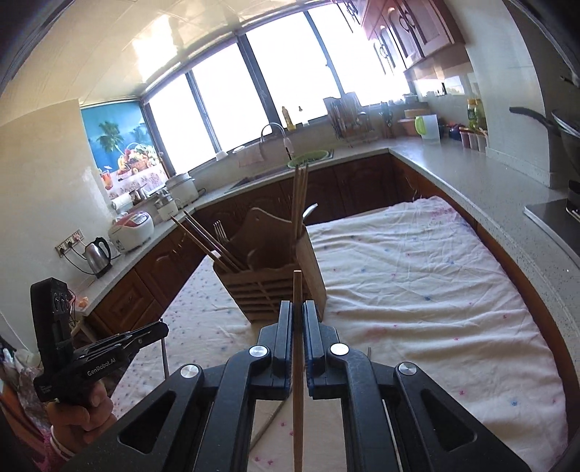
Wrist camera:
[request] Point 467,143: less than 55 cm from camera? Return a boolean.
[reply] false
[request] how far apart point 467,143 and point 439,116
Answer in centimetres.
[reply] 75.0 cm
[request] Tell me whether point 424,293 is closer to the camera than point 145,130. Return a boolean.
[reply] true
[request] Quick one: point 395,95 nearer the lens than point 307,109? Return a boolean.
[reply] true
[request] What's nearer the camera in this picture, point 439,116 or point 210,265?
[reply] point 210,265
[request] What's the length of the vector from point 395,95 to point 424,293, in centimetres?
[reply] 187.5 cm
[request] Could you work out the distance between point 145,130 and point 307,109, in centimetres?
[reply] 179.1 cm
